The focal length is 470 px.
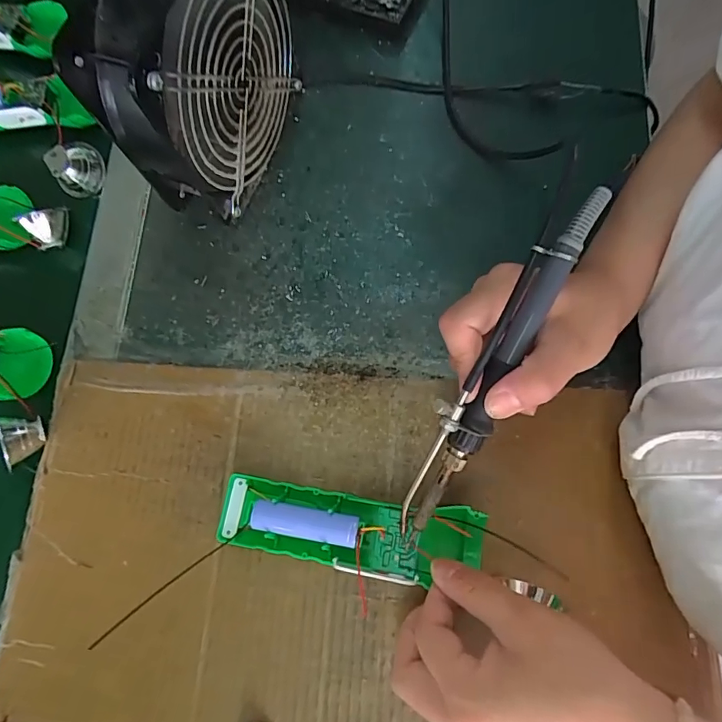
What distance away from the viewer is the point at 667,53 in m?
1.050

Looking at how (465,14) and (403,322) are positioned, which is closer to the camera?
(403,322)

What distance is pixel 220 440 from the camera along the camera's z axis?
32.0cm

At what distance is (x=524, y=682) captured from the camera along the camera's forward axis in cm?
20.2

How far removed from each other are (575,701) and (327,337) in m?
0.242

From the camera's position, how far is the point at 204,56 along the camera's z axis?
25.2cm

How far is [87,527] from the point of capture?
1.006 feet

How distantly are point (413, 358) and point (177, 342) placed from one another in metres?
0.171

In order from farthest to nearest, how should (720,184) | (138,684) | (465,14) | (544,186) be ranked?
1. (465,14)
2. (544,186)
3. (138,684)
4. (720,184)

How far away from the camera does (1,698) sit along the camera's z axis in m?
0.285

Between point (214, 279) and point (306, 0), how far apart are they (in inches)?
9.01

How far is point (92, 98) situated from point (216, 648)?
325 mm

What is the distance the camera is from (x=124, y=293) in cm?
35.0

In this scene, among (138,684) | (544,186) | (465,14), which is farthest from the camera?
(465,14)

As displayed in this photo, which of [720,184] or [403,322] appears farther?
[403,322]

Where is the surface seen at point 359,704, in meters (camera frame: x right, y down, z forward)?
(-0.001, 0.201, 0.276)

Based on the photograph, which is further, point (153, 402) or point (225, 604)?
point (153, 402)

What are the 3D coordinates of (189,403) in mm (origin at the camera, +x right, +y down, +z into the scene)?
(-119, 29, 326)

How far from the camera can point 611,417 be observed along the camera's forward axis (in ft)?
1.009

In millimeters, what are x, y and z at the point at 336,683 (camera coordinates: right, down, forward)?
(-14, 193, 281)

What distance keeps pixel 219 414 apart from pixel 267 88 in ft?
0.741

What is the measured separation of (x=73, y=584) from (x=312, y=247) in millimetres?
276

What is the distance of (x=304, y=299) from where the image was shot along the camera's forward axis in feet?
1.138
